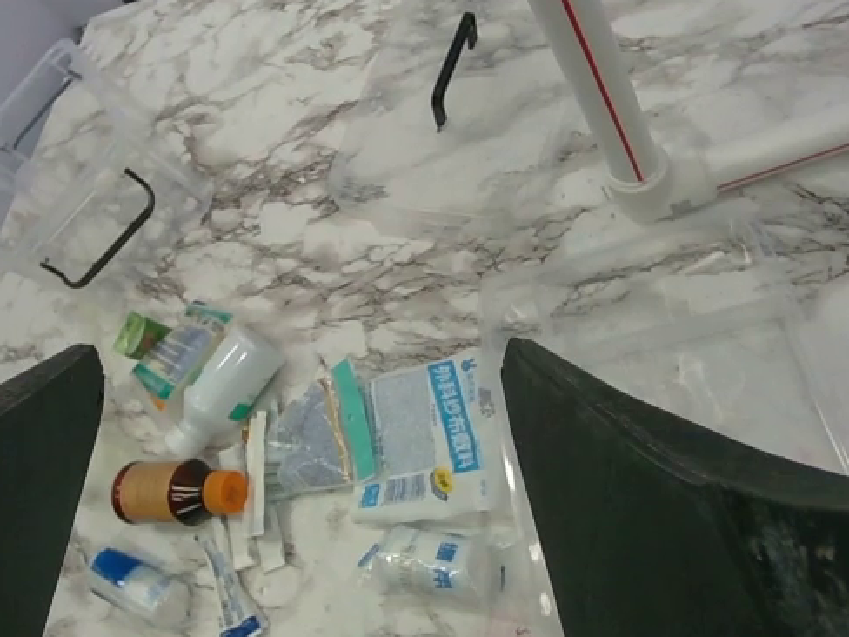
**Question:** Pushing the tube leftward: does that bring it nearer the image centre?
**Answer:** No.

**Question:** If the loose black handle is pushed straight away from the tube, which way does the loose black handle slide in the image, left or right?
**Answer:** Right.

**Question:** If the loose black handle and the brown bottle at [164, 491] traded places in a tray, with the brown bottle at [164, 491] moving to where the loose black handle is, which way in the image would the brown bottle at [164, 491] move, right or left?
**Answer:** Right.

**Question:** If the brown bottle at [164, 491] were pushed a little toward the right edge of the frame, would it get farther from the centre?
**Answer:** No.

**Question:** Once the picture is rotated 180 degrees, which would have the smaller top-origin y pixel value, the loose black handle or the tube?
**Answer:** The tube.

